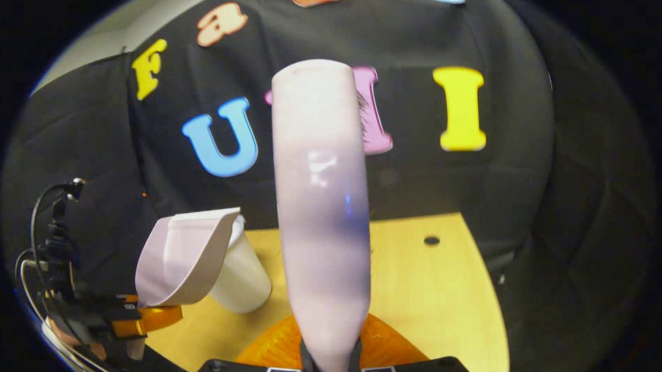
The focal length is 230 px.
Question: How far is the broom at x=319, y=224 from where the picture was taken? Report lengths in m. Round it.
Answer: 0.08 m, roughly.

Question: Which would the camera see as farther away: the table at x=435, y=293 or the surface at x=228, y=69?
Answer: That's the surface at x=228, y=69.

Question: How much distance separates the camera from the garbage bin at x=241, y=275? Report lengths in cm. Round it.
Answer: The depth is 45 cm.

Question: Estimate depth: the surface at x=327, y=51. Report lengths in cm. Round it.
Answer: Its depth is about 54 cm.

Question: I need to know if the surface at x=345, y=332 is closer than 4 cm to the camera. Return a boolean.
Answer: False

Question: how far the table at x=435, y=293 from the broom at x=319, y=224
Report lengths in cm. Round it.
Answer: Close to 52 cm.

